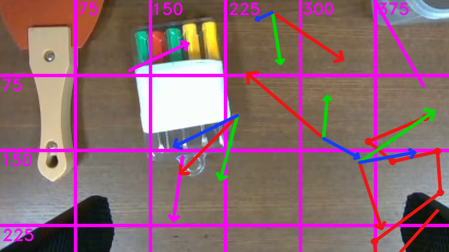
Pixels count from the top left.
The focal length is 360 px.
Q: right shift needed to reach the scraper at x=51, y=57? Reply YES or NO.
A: NO
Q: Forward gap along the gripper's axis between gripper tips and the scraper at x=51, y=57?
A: ~8 inches
